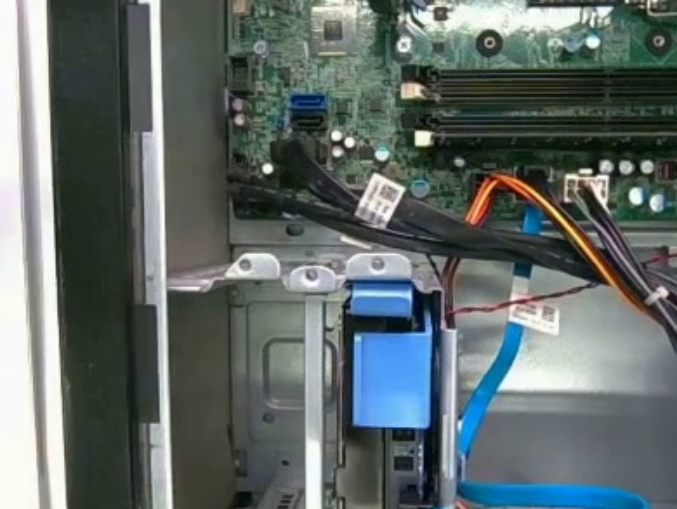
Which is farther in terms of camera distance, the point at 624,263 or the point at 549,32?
the point at 549,32

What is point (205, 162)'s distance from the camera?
11.66 inches

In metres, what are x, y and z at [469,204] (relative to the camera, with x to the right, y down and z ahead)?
(0.060, -0.023, 0.315)

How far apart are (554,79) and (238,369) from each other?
20.3 cm

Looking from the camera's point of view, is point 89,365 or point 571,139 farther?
point 571,139

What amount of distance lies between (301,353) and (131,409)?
16.9 centimetres

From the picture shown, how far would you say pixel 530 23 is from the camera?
31.6cm

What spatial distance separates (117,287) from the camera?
0.176 m

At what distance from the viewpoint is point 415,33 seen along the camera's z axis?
321 millimetres

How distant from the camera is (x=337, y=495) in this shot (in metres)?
0.194

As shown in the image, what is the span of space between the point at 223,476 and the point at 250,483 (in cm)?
3.3

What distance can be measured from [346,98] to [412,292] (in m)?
0.161

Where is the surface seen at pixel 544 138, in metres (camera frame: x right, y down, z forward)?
(0.090, -0.051, 0.303)

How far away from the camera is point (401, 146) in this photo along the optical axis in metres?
0.322

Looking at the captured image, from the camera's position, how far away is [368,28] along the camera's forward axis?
32.3cm

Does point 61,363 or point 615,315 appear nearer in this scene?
point 61,363

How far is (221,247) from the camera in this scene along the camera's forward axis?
0.321 metres

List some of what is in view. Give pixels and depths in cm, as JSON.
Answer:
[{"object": "bracket", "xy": [389, 351], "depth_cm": 18.6}]
